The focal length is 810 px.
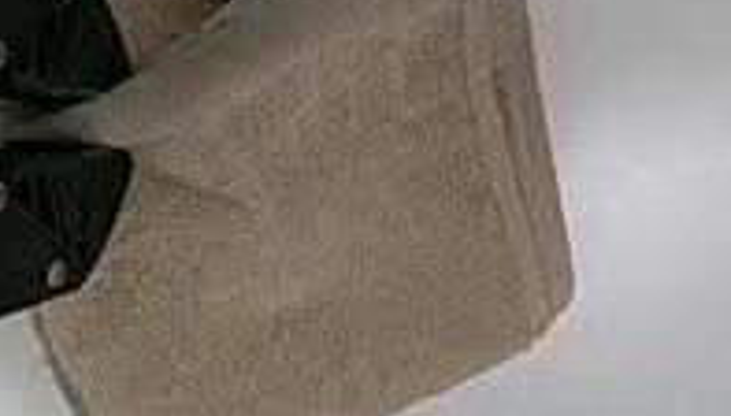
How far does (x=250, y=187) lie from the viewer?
256 mm

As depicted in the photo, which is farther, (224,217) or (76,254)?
(224,217)

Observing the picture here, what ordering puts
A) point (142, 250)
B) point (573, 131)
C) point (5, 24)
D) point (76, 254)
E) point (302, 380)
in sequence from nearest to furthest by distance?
point (5, 24) → point (76, 254) → point (142, 250) → point (302, 380) → point (573, 131)

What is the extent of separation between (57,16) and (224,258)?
119 mm

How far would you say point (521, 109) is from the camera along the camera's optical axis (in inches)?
11.40

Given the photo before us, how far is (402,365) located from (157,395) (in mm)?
91

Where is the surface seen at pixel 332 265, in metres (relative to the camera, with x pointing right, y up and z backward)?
(-0.012, -0.020, -0.289)

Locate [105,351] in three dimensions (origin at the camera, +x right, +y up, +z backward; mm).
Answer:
(-85, -46, -274)

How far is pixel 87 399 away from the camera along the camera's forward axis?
10.95 inches

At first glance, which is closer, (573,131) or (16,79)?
(16,79)

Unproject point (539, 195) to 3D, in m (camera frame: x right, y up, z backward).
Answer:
(0.068, 0.005, -0.312)

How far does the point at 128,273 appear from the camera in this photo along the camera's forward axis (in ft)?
0.866

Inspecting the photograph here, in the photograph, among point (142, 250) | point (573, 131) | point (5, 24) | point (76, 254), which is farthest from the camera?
point (573, 131)

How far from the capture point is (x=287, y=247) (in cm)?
27.7

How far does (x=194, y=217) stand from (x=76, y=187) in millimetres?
87

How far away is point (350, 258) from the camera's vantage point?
290 millimetres

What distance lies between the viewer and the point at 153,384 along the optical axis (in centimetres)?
28.3

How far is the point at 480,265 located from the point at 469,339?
0.033 metres

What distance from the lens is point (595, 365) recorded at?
16.87 inches

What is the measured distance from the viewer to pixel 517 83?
0.283 meters

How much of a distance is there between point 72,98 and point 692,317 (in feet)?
1.200

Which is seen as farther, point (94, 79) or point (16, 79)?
point (94, 79)

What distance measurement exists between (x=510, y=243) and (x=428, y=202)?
0.042m
